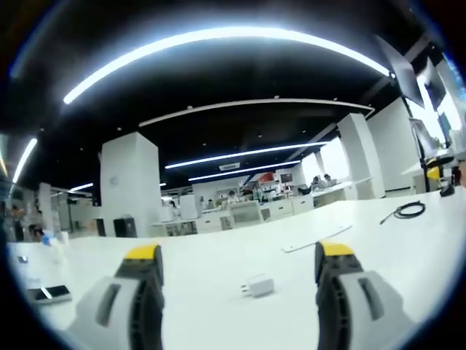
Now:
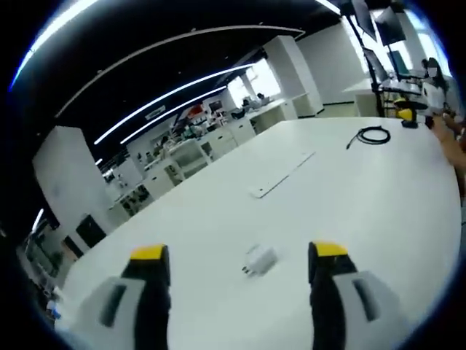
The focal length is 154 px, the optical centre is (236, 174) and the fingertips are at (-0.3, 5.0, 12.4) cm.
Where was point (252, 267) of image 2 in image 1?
[251, 288]
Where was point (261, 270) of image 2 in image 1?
[257, 294]
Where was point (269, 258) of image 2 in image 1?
[269, 285]
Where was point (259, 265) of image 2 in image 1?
[257, 289]
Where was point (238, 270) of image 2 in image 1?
[237, 288]
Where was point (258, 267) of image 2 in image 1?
[256, 291]
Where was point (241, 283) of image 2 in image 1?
[235, 298]
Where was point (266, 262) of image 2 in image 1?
[264, 289]
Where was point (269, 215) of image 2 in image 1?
[287, 263]
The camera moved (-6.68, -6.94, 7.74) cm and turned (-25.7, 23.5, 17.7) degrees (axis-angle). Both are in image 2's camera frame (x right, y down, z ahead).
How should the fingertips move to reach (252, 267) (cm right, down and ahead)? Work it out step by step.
In image 1: (251, 288)
Lens distortion: too large to triangulate
Depth by eye ≈ 22.9 cm
Right of the camera ≈ 2.7 cm
Down from the camera ≈ 16.1 cm
Offset = (right, down, depth) - fingertips = (2.7, 16.1, 22.9) - (-0.3, 5.0, 12.4) = (3.0, 11.1, 10.5) cm
Would closing now pinch that exact spot? no
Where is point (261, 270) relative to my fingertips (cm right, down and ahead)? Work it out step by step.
In image 1: (257, 294)
Lens distortion: too large to triangulate
Depth by eye ≈ 23.8 cm
Right of the camera ≈ 4.4 cm
Down from the camera ≈ 17.4 cm
Offset = (right, down, depth) - fingertips = (4.4, 17.4, 23.8) - (-0.3, 5.0, 12.4) = (4.7, 12.4, 11.4) cm
Would closing now pinch that exact spot? no
